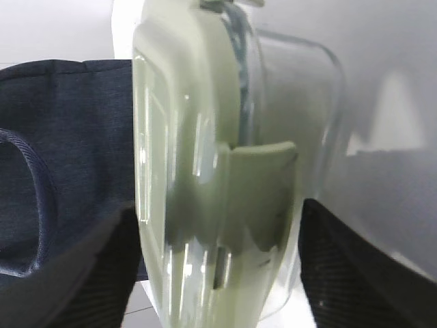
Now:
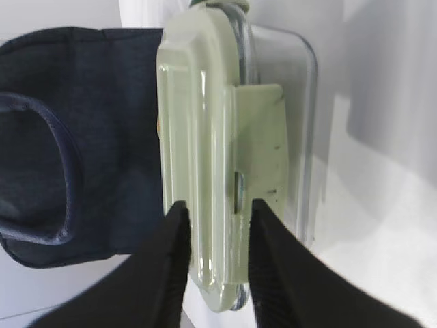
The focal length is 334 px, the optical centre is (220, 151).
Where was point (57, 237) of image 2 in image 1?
[30, 270]
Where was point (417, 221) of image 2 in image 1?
hidden
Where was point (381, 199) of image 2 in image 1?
hidden
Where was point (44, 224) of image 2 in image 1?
[19, 256]
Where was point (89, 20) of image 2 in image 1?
[81, 48]
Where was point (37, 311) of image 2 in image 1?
out of view
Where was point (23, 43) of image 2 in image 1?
[4, 76]
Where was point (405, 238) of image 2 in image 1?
hidden
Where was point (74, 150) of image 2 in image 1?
[48, 182]
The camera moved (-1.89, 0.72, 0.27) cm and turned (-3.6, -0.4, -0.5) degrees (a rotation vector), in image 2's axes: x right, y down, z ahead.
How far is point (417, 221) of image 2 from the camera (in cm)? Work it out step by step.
Same point in image 1: hidden, so can't triangulate
Depth by eye ≈ 11.9 cm
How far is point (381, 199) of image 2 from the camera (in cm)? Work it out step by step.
Same point in image 1: hidden, so can't triangulate
Depth by eye ≈ 13.3 cm
